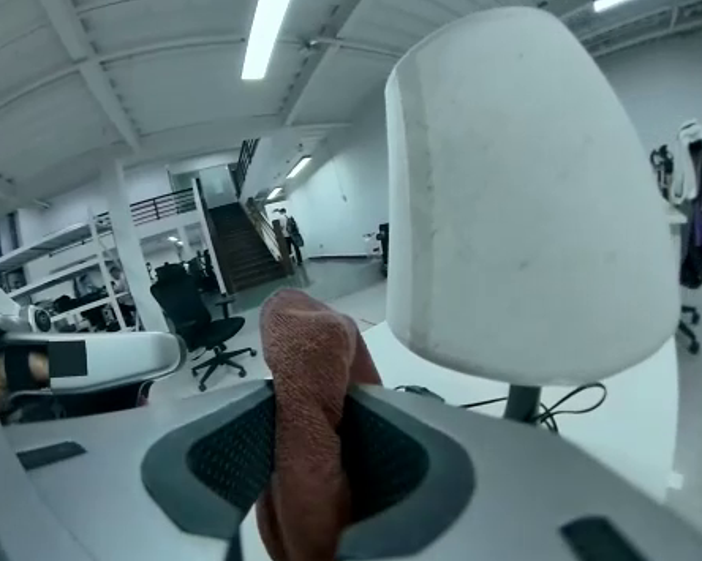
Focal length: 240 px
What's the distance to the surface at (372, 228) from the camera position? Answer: Approx. 4.05m.
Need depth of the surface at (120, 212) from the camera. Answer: Approx. 1.92m.
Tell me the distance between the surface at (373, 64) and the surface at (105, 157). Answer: Approx. 3.43m.
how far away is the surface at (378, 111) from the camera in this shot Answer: Approx. 2.97m.
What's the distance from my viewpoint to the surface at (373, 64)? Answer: Approx. 2.22m.
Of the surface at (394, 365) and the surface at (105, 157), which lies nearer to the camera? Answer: The surface at (394, 365).
